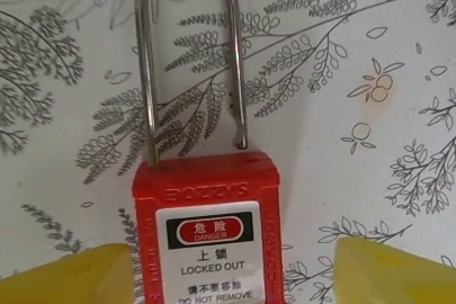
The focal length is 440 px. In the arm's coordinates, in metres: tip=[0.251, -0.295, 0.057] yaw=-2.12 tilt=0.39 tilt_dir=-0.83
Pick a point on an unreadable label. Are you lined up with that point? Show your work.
Unreadable label: pixel (211, 244)
Going straight down, the gripper lands at: (224, 226)
Error right in the picture ≈ -0.003 m
Error up in the picture ≈ -0.005 m
Picture right, in the arm's axes = (cos(yaw), sin(yaw)) = (cos(-2.12), sin(-2.12)) = (-0.522, -0.853)
Picture up, in the arm's axes = (-sin(yaw), cos(yaw)) = (0.853, -0.522)
Move = error right * picture right + error up * picture up = -0.003 * (-0.522, -0.853) + (-0.005) * (0.853, -0.522) = (-0.003, 0.005) m
New position = tip + move = (0.251, -0.295) + (-0.003, 0.005) = (0.248, -0.290) m
Distance to move = sqrt((-0.003)^2 + 0.005^2) = 0.006 m
Lined up (within 0.02 m)? 0.006 < 0.02, so yes
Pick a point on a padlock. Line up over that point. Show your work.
Padlock: pixel (207, 211)
Going straight down, the gripper lands at: (224, 226)
Error right in the picture ≈ -0.004 m
Error up in the picture ≈ 0.005 m
Picture right, in the arm's axes = (cos(yaw), sin(yaw)) = (cos(-2.12), sin(-2.12)) = (-0.522, -0.853)
Picture up, in the arm's axes = (-sin(yaw), cos(yaw)) = (0.853, -0.522)
Move = error right * picture right + error up * picture up = -0.004 * (-0.522, -0.853) + 0.005 * (0.853, -0.522) = (0.006, 0.001) m
New position = tip + move = (0.251, -0.295) + (0.006, 0.001) = (0.257, -0.294) m
Distance to move = sqrt(0.006^2 + 0.001^2) = 0.006 m
Lined up before moving (within 0.02 m)? 0.006 < 0.02, so yes
